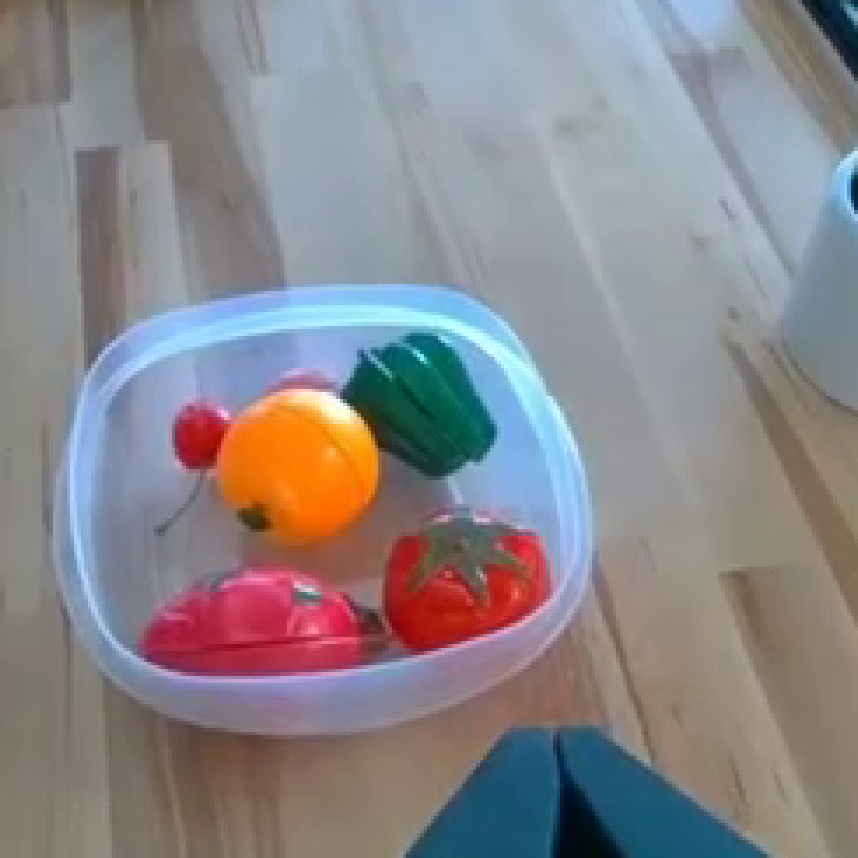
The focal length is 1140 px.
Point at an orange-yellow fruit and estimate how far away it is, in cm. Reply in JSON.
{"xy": [302, 464], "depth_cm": 39.7}
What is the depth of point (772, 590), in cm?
42.3
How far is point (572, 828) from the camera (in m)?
0.085
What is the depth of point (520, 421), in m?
0.452
